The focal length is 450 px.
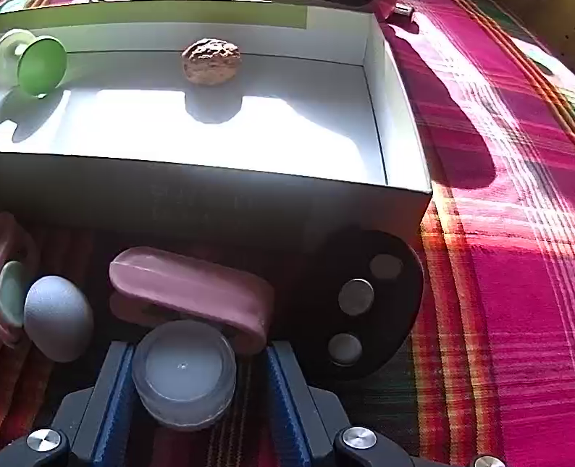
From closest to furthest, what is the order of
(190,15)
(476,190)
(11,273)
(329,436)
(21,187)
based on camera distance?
(329,436)
(11,273)
(21,187)
(476,190)
(190,15)

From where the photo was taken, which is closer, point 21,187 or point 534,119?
point 21,187

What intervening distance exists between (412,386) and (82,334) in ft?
0.33

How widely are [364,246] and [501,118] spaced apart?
0.564 feet

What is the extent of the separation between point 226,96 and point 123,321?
129 millimetres

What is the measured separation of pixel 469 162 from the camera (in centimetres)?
20.5

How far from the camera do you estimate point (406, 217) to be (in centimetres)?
13.7

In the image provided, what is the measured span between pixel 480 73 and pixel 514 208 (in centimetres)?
13.3

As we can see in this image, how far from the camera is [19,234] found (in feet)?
0.42

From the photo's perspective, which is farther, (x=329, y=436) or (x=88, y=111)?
(x=88, y=111)

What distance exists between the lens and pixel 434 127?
220mm

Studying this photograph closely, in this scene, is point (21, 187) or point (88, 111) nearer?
point (21, 187)

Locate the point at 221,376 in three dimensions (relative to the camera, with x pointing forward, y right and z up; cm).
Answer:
(10.9, -1.6, -3.6)

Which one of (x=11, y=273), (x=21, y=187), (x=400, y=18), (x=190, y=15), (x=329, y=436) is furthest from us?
(x=400, y=18)

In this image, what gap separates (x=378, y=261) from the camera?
0.13 meters

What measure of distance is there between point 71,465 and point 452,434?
0.11m

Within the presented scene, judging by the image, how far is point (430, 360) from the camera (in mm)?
136

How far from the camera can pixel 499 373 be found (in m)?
0.14

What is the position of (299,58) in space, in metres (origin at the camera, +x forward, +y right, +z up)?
(0.246, 0.010, 0.101)

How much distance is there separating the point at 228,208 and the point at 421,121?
0.438 ft

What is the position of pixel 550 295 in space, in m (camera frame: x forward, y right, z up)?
(0.158, 0.109, -0.024)

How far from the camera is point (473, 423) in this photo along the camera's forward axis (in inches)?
4.81

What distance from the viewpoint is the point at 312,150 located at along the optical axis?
192 millimetres
